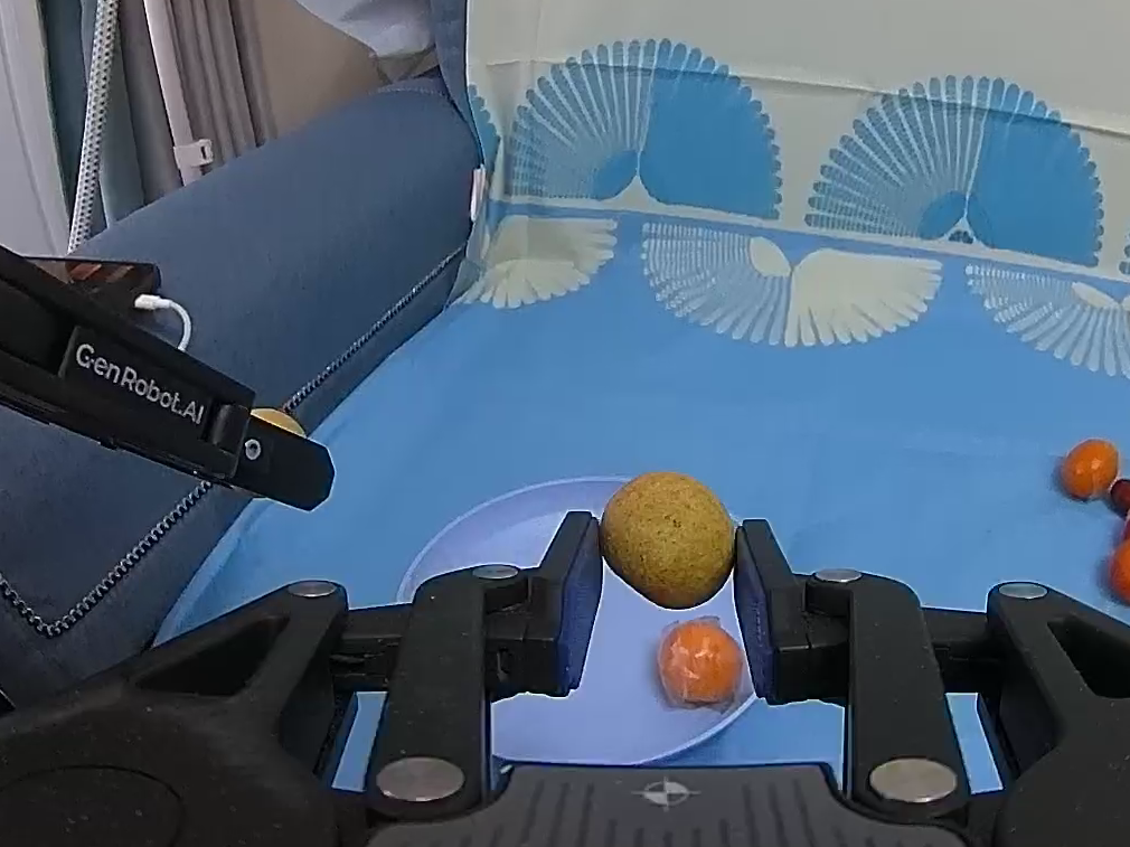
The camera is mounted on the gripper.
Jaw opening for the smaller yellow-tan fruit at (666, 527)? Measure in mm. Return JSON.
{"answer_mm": 24}
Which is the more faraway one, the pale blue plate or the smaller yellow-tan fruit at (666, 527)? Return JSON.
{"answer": "pale blue plate"}
